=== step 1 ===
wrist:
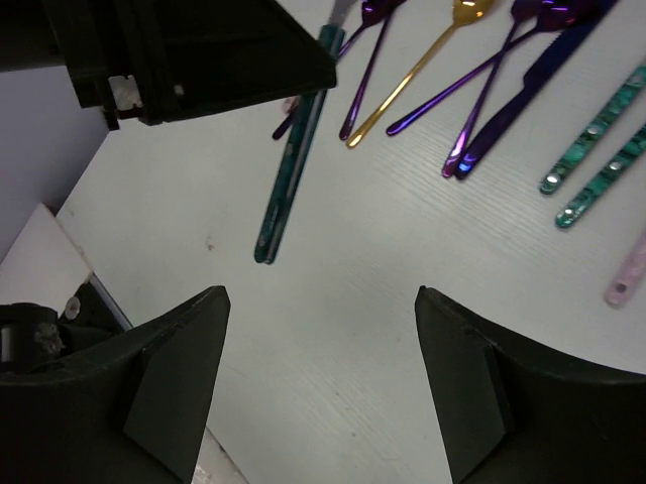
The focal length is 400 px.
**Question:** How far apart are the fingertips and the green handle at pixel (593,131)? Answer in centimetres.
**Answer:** Approx. 27.5cm

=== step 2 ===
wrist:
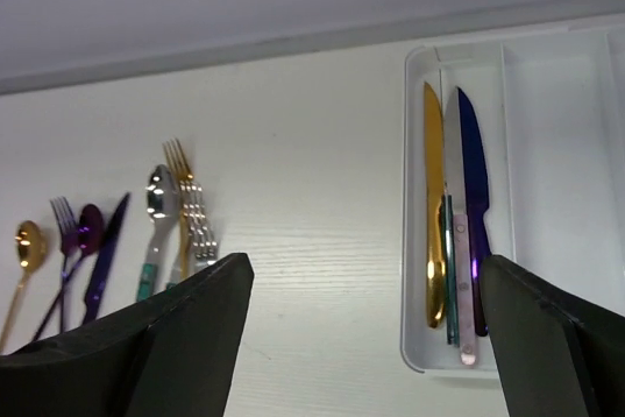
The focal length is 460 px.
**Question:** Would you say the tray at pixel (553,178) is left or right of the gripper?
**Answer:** Right

